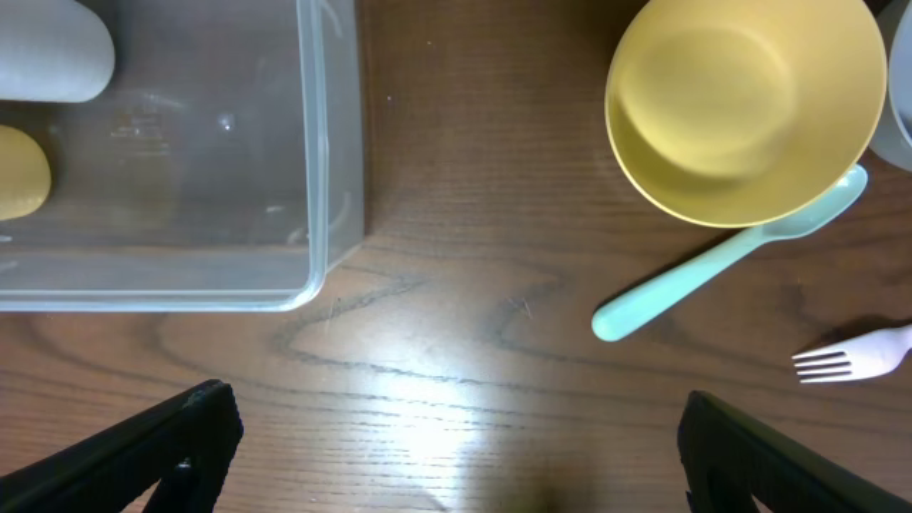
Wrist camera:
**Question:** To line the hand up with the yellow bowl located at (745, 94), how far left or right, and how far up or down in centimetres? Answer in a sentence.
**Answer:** Lining the jaws up with the yellow bowl requires a translation of 15.6 cm right and 4.7 cm up.

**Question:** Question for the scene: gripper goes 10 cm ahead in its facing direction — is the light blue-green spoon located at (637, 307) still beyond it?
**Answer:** yes

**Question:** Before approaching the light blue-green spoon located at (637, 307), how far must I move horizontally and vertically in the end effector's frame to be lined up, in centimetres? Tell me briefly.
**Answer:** You'd move 10.7 cm right and 6.8 cm down.

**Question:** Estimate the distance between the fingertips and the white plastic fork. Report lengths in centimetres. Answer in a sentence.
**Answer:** The distance separating the white plastic fork from the fingertips is 28.1 cm.

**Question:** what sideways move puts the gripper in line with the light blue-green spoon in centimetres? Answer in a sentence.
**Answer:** In the left-right direction, the light blue-green spoon is displaced from the claw by 10.7 cm right.

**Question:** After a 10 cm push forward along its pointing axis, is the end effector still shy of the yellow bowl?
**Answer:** yes

